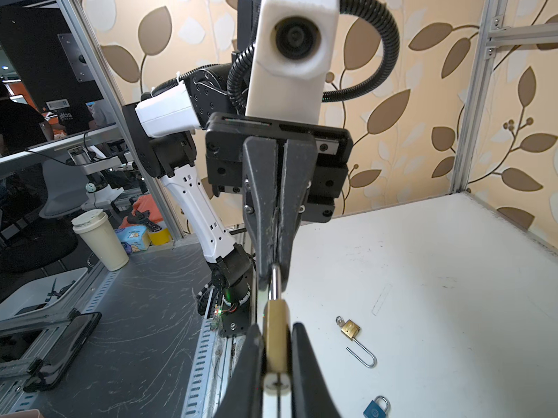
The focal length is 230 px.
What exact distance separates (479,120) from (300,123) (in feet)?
2.74

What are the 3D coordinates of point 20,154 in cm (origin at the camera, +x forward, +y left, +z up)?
(64.3, 71.6, 14.3)

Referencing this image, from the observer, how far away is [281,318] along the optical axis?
0.09 m

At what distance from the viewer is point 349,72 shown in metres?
0.65

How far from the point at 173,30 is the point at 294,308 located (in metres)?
0.72

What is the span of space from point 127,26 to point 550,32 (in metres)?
0.96

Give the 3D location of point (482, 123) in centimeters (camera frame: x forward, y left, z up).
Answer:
(71.3, -62.1, 24.5)

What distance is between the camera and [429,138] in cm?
76.6

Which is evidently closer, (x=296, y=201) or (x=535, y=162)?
(x=296, y=201)

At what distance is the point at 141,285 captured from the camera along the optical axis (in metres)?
0.71

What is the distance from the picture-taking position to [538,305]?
1.507 ft

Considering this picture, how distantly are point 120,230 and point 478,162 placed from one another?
1258 mm

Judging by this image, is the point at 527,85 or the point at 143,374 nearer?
the point at 143,374

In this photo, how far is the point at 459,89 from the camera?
0.70 m

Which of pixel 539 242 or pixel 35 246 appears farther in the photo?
pixel 35 246

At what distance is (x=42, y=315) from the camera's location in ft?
2.14

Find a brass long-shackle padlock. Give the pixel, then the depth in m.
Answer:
(352, 330), 0.478 m

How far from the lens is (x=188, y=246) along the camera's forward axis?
2.720 feet
